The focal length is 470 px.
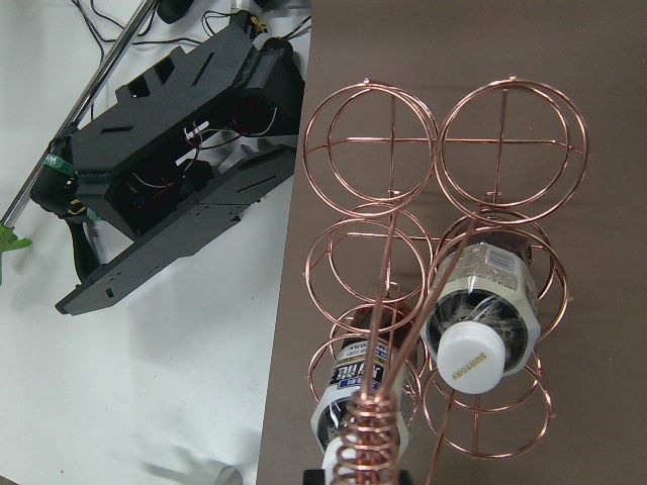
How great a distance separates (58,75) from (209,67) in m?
0.405

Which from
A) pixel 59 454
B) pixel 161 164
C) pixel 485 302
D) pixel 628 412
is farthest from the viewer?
pixel 59 454

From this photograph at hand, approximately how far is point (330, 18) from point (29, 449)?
0.893 meters

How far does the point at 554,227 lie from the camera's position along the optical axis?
1.425 ft

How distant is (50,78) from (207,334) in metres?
0.504

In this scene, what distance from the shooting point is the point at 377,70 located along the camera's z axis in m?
0.482

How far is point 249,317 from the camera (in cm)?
67.1

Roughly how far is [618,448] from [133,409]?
0.670 m

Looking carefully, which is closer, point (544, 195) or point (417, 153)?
point (544, 195)

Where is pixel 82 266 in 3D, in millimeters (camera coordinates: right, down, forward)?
(-378, 33, 735)

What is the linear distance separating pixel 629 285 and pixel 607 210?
0.226 feet

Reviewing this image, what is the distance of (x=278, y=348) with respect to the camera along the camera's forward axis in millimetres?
543

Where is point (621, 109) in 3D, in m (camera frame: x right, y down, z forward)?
(0.259, -0.118, 0.409)

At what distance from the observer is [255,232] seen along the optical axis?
25.92 inches

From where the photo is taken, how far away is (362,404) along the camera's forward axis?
0.212 meters

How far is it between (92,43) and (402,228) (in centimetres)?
59.7

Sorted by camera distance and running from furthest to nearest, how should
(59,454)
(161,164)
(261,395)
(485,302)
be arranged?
1. (59,454)
2. (261,395)
3. (161,164)
4. (485,302)

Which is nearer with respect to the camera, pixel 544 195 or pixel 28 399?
pixel 544 195

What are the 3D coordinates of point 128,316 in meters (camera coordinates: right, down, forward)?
(-0.312, 0.114, 0.751)

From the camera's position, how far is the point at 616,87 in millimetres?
409

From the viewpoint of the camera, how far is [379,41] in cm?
48.0

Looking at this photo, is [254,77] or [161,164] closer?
[254,77]

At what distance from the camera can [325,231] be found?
20.07 inches
